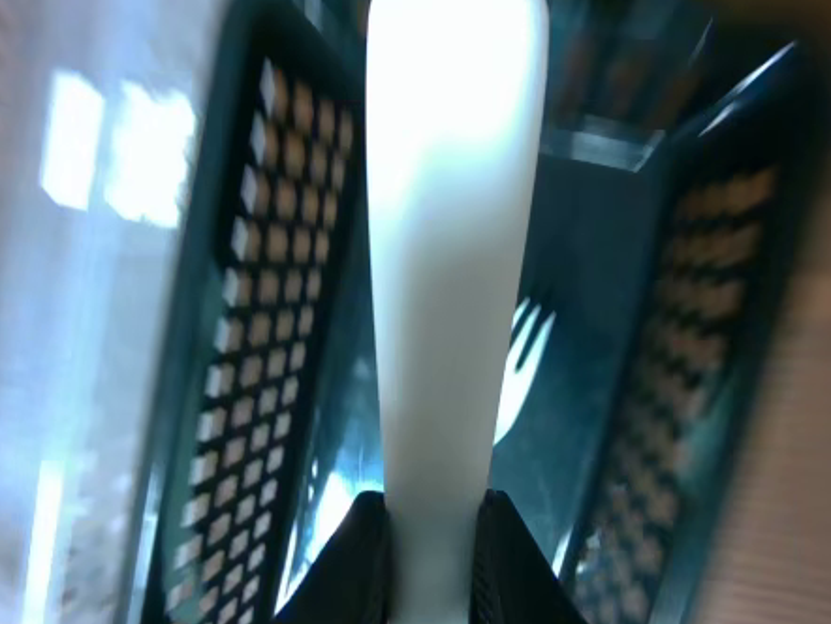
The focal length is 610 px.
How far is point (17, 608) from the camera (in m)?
0.264
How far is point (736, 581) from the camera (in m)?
0.208
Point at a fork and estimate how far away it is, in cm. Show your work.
Position in the image: (534, 318)
Opposite edges: (497, 445), (537, 306)
Span in the image = sqrt((537 - 497)**2 + (445 - 306)**2) = 145 px
True span ~ 5.0 cm
Distance = focal length * true span / span in the image = 610 * 5.0 / 145 = 21.0 cm
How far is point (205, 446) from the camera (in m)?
0.160
